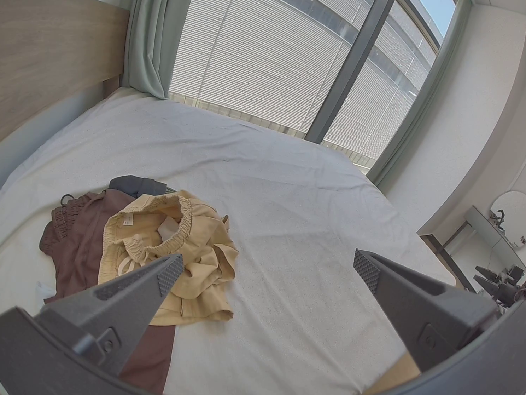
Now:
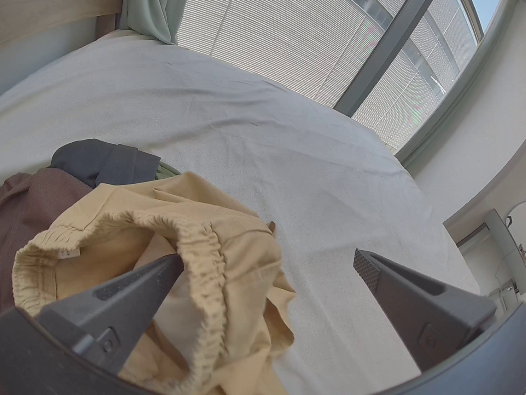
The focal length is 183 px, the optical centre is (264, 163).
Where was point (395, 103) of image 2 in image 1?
[359, 126]
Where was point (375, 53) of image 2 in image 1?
[334, 87]
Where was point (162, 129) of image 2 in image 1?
[166, 168]
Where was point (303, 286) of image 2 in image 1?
[248, 253]
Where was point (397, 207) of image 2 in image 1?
[347, 213]
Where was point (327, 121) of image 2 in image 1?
[292, 150]
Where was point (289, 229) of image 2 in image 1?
[241, 223]
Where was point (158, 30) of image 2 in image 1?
[154, 89]
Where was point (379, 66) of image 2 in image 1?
[338, 97]
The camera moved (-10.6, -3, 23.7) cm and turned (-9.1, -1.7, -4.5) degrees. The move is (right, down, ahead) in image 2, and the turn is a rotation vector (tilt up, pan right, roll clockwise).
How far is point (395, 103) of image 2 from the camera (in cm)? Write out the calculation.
Match in image 1: (359, 126)
Lens distortion: too large to triangulate
Depth by eye ~ 136.0 cm
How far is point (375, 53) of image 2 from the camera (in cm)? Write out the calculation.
Match in image 1: (334, 87)
Lens distortion: too large to triangulate
Depth by eye ~ 110.4 cm
